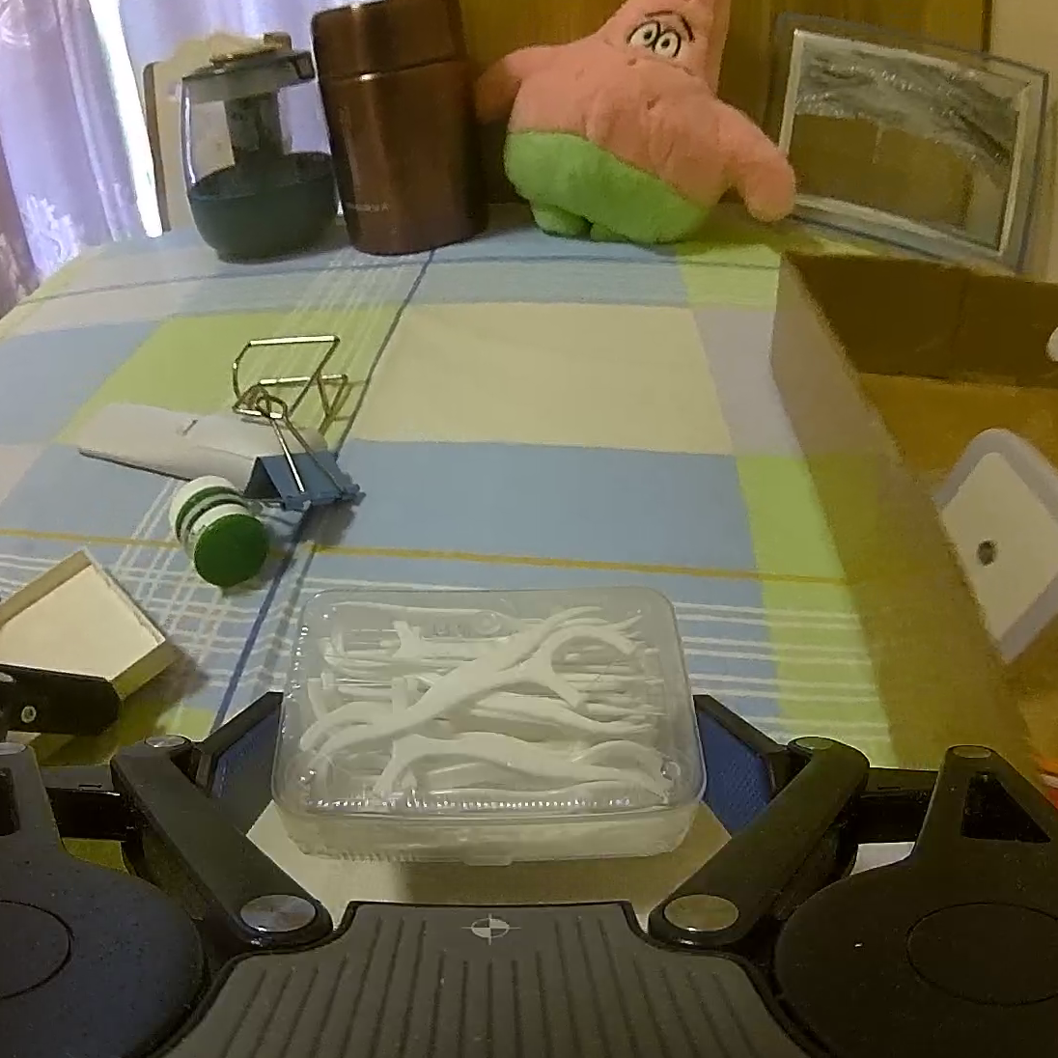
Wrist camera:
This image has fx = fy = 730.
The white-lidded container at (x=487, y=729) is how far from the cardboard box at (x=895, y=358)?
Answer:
roughly 30.7 cm
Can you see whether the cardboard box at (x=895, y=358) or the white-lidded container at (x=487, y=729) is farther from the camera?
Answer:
the cardboard box
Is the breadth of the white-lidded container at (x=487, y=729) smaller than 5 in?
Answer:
yes
